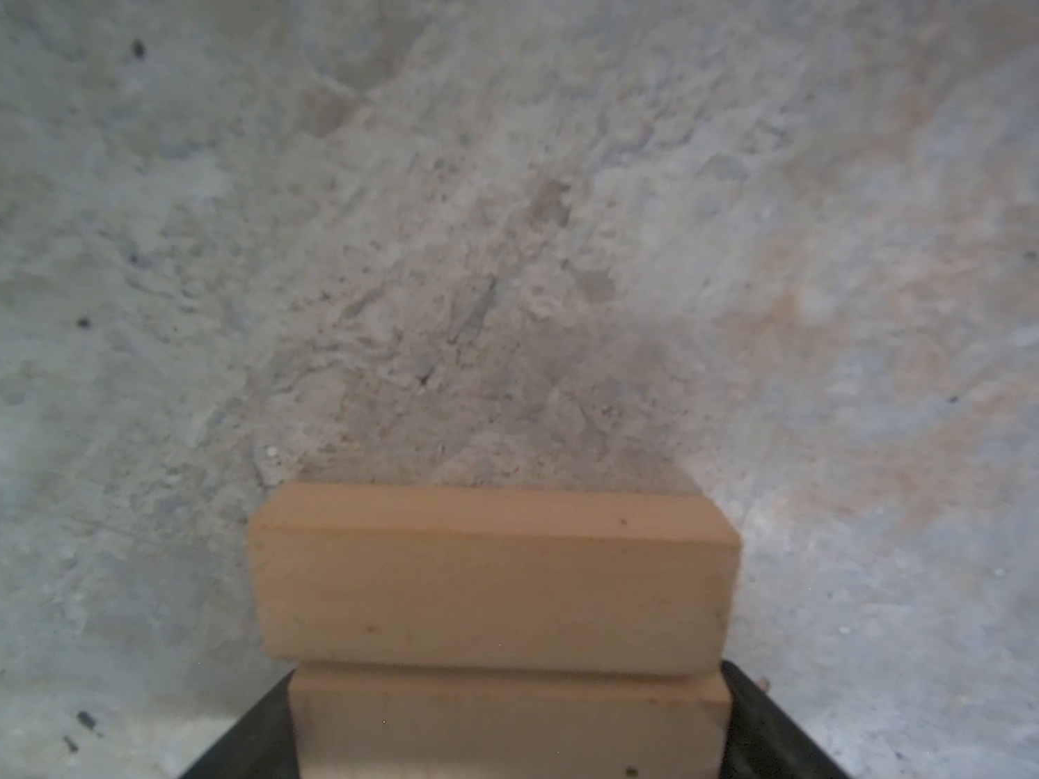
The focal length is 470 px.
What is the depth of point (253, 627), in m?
0.093
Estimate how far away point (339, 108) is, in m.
0.067
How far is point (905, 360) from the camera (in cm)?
7.5
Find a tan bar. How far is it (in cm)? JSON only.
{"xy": [509, 744], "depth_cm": 7.8}
